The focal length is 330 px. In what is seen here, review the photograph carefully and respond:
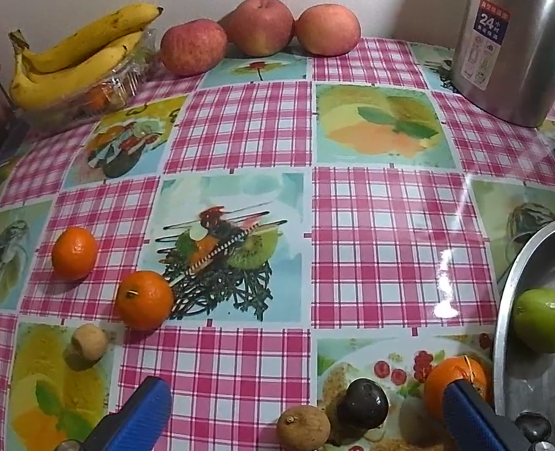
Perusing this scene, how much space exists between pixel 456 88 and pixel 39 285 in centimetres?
45.5

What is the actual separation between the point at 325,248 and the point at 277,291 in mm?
42

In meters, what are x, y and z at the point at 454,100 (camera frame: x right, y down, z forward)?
(0.180, -0.140, 0.293)

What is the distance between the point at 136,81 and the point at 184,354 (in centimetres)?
31.9

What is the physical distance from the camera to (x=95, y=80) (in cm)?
30.6

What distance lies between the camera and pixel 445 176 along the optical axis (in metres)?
0.234

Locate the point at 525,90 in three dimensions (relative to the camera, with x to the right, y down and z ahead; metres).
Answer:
(0.240, -0.151, 0.239)

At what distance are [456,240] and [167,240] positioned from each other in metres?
0.205

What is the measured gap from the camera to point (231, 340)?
183 millimetres

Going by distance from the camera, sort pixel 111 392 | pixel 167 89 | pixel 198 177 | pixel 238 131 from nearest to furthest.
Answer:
pixel 111 392 < pixel 198 177 < pixel 238 131 < pixel 167 89

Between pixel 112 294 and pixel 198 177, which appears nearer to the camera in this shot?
pixel 112 294

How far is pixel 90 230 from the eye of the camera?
0.806 feet

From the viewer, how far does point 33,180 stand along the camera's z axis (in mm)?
299

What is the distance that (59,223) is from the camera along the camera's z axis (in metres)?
0.258

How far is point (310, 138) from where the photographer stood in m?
0.265

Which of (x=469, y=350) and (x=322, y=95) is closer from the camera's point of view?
(x=469, y=350)

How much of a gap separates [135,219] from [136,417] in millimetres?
189

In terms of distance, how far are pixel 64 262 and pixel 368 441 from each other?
230mm

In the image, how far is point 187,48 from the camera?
0.322 m

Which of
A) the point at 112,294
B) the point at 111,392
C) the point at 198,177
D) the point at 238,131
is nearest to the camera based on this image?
the point at 111,392

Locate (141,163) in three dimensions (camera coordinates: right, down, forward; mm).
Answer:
(-123, -60, 276)

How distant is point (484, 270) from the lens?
0.188 metres

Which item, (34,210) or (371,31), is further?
(371,31)
